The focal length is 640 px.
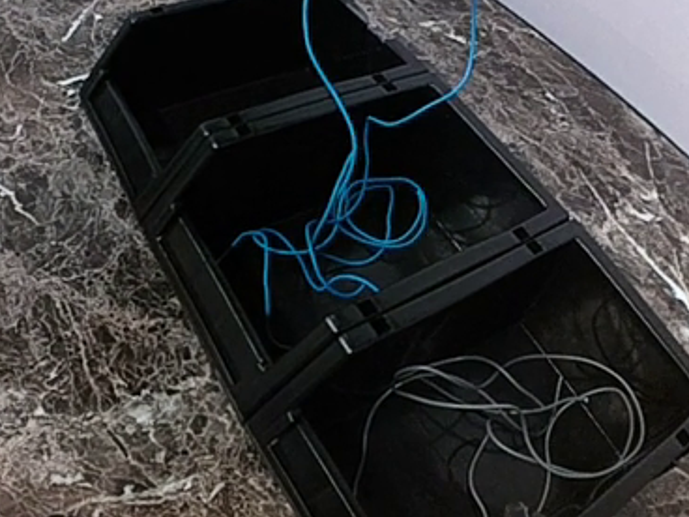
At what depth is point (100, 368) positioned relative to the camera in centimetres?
30.4

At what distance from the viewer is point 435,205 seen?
389mm

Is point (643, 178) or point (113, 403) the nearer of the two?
point (113, 403)

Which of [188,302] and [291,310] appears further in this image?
[291,310]

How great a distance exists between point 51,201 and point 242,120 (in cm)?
13.9

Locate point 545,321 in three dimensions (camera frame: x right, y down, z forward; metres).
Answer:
(0.109, 0.034, 0.336)

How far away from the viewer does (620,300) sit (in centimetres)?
28.7

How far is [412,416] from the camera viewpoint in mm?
314

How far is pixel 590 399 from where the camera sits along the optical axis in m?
0.320

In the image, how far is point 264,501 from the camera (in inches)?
11.07

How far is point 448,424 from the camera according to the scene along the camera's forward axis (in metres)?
0.314

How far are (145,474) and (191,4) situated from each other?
10.78 inches

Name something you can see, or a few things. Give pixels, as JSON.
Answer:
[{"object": "thin grey cable", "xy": [515, 431]}, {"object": "thin blue cable", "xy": [337, 216]}]

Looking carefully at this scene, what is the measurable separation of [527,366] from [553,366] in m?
0.015

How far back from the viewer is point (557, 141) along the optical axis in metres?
0.466

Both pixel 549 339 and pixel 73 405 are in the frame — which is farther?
pixel 549 339

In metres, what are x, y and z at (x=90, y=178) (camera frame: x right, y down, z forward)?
(-0.157, -0.049, 0.375)

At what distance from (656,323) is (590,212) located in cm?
16.3
